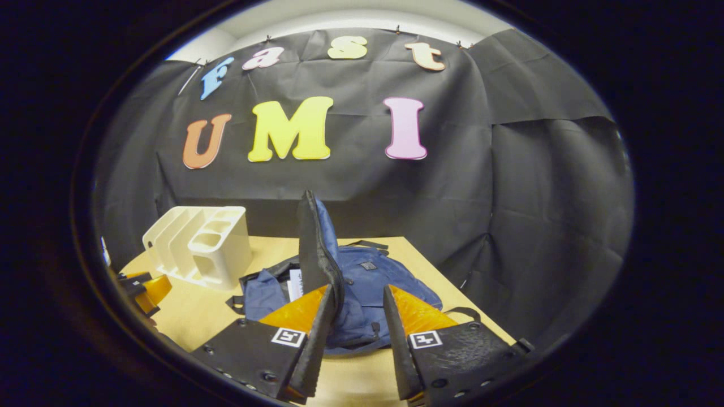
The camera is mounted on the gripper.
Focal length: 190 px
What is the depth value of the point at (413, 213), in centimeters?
75.1 cm from the camera.
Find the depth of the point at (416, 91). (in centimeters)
That's 57.4 cm.
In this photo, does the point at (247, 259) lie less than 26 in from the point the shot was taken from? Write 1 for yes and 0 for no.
1
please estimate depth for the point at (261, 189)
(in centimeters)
That's 66.8 cm.
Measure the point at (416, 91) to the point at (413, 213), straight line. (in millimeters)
~607 mm
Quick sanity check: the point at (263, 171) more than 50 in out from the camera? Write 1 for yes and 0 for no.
0
